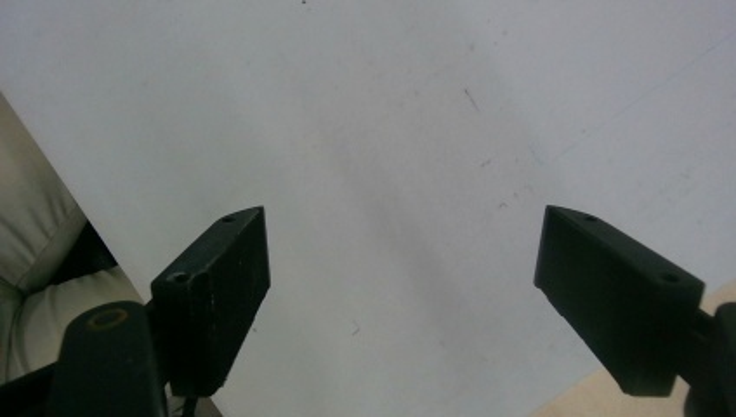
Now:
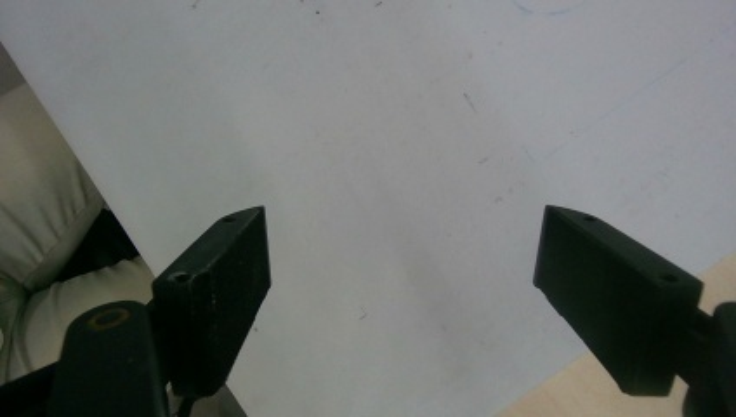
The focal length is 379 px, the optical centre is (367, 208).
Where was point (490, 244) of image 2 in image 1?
[493, 253]
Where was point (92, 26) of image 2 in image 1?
[61, 21]
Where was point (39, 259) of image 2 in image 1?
[31, 261]
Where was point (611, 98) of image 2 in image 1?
[629, 92]
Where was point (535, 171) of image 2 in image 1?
[543, 174]
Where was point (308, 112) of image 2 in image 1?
[295, 112]
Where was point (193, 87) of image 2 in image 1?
[171, 87]
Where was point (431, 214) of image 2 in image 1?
[429, 222]
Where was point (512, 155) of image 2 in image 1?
[518, 157]
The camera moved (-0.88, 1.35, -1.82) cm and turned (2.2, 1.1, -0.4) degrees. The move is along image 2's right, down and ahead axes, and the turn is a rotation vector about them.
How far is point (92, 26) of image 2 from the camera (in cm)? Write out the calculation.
In image 1: (61, 21)
Lens distortion: small
Without the rotation = (61, 21) rotated by (-2.2, -1.1, 0.4) degrees = (56, 34)
Shift in x = 56 - 92 = -36 px
Pixels from centre = 56 - 367 = -311 px
Depth = (focal length * move right - pixels from centre * move ahead) / shift = (379 * (-0.88) - (-311) * (-1.82)) / (-36) = (-333.52 - 566.02) / (-36) = -899.54 / (-36) = 25.0 cm
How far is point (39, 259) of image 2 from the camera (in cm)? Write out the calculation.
In image 1: (31, 261)
Lens distortion: small
Without the rotation = (31, 261) rotated by (-2.2, -1.1, 0.4) degrees = (15, 275)
Shift in x = 15 - 39 = -24 px
Pixels from centre = 15 - 367 = -352 px
Depth = (focal length * move right - pixels from centre * move ahead) / shift = (379 * (-0.88) - (-352) * (-1.82)) / (-24) = (-333.52 - 640.64) / (-24) = -974.16 / (-24) = 40.6 cm
